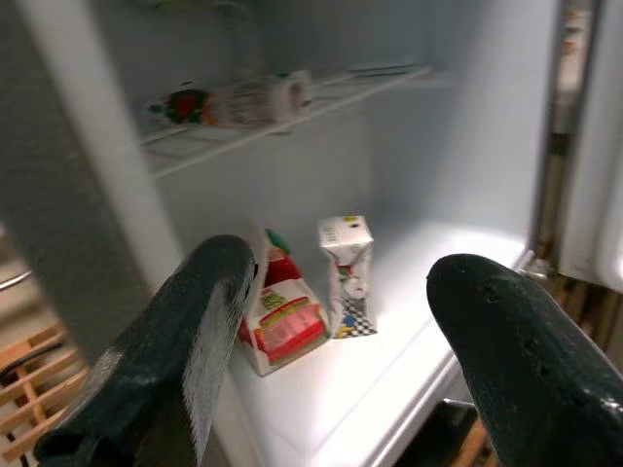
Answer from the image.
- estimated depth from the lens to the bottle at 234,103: 31 centimetres
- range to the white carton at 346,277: 35 centimetres
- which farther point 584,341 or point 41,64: point 41,64
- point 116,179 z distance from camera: 14 centimetres
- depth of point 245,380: 33 centimetres
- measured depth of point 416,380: 31 centimetres
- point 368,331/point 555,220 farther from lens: point 555,220
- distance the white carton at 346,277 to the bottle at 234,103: 17 centimetres
